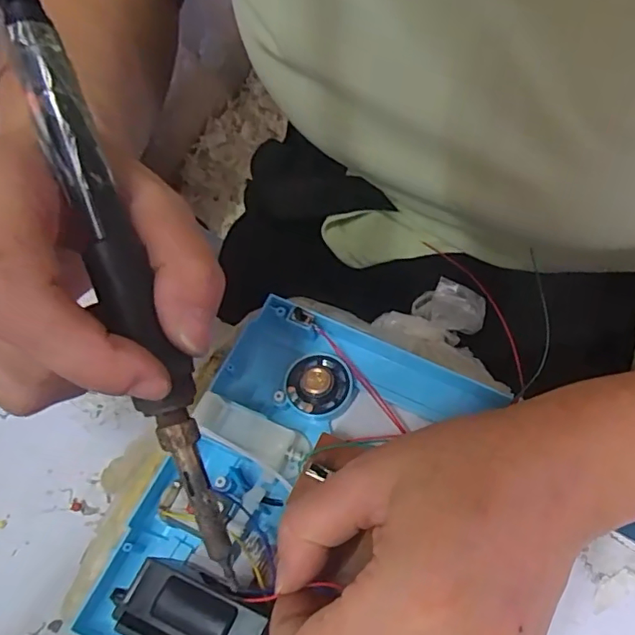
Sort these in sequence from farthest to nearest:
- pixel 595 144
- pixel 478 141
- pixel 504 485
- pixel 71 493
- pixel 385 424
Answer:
pixel 71 493
pixel 385 424
pixel 478 141
pixel 595 144
pixel 504 485

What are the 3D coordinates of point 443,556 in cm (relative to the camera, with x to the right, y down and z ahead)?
(3.5, 6.6, 13.4)

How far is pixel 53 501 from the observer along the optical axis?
276mm

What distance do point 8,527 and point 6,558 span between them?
0.015 m

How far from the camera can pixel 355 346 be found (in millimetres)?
253

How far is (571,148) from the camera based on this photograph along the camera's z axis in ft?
0.659

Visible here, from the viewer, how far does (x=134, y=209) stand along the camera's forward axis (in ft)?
0.632

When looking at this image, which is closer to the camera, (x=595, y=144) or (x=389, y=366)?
(x=595, y=144)

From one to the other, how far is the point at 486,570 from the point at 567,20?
0.583 ft

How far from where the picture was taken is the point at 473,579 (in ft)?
0.434

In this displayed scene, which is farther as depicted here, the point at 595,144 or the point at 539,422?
the point at 595,144

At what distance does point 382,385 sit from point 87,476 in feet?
0.512

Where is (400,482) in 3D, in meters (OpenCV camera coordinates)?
(0.026, 0.052, 0.158)

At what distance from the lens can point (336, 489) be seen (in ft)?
0.569

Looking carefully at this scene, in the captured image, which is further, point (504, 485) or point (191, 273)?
point (191, 273)

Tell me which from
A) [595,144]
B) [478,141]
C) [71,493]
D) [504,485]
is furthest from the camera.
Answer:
[71,493]

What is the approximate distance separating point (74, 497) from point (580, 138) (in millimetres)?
278

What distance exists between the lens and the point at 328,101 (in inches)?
9.82

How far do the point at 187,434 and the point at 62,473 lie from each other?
0.139 m

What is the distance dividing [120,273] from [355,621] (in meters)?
0.126

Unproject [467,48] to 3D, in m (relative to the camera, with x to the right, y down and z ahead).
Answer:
(0.056, -0.092, 0.204)

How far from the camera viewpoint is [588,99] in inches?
7.48

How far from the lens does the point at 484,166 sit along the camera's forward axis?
0.224 m
